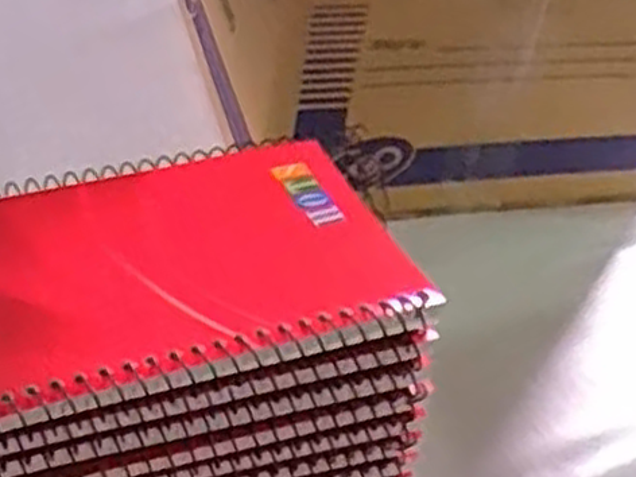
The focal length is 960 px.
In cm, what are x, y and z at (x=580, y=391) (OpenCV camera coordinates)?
(14.5, 8.7, 56.5)

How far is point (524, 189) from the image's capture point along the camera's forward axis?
25.85 inches

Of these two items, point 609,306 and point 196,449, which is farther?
point 609,306

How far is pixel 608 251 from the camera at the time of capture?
65.2cm

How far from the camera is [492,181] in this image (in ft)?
2.11

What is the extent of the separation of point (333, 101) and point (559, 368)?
0.20m

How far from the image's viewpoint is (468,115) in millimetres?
597

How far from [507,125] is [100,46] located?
14.20 inches

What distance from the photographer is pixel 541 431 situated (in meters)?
0.55

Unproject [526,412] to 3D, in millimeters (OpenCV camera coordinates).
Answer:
(113, 97, 549)

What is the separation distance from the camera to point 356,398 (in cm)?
28.7

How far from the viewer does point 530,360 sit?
57.3 centimetres

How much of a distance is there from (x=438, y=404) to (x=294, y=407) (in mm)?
266

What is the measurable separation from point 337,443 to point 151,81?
0.57 meters

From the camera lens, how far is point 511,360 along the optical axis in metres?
0.57

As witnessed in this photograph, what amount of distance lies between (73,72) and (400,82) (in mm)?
336

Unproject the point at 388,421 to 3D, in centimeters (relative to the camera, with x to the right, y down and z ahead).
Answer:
(2.1, 5.7, 30.2)

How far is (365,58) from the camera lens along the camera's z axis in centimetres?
54.7

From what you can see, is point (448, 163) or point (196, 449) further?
point (448, 163)

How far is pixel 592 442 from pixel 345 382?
30.9 cm
